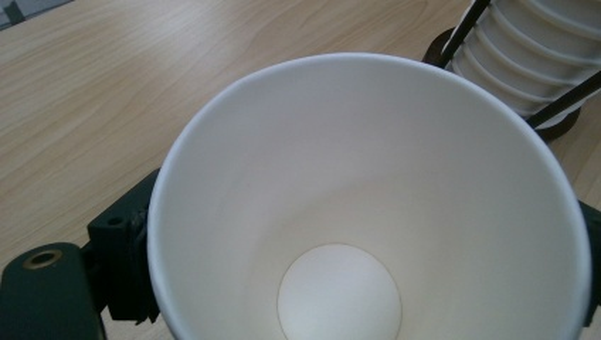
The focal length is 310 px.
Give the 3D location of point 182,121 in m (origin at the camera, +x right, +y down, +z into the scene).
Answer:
(-0.078, -0.032, 0.202)

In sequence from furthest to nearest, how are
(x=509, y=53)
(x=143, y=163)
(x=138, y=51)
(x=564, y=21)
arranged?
(x=138, y=51) → (x=143, y=163) → (x=509, y=53) → (x=564, y=21)

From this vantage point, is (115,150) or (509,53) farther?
(115,150)

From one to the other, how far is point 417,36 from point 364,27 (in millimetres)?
42

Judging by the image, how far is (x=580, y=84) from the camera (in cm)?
14.7

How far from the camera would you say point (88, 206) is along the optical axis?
0.575ft

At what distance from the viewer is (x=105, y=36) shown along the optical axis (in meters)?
0.234

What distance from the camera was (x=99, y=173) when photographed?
0.605 feet

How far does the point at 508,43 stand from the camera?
155mm

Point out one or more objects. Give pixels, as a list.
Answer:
- empty cup [355, 197]

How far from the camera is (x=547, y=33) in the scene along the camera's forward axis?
0.457ft

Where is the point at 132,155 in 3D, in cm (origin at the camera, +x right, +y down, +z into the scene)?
(-10.4, -0.9, 19.0)

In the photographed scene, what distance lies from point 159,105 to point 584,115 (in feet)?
0.973

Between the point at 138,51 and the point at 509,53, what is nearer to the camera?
the point at 509,53

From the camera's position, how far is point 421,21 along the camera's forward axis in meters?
0.253

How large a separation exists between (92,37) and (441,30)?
0.274 m

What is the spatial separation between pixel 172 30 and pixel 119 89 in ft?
0.213

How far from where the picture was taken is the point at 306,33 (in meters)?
0.242
